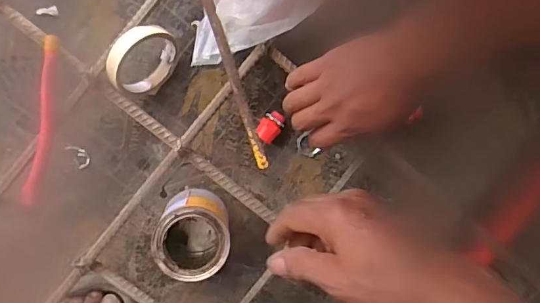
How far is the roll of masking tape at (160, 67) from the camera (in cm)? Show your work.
Opposite edges: (105, 62), (176, 62)
Actual span ~ 8.3 cm
Span in the image = 176 - 105 = 71 px
Focal length ~ 450 px
Depth = focal length * actual span / span in the image = 450 * 8.3 / 71 = 52.6 cm
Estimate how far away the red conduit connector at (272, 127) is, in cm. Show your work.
Opposite edges: (281, 113), (259, 139)
Actual span ~ 4.4 cm
Span in the image = sqrt((281 - 259)**2 + (139 - 113)**2) = 34 px
Depth = focal length * actual span / span in the image = 450 * 4.4 / 34 = 58.2 cm
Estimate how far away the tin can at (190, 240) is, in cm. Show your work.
Opposite edges: (190, 187), (190, 282)
Actual span ~ 11.4 cm
Span in the image = 282 - 187 = 95 px
Depth = focal length * actual span / span in the image = 450 * 11.4 / 95 = 54.0 cm
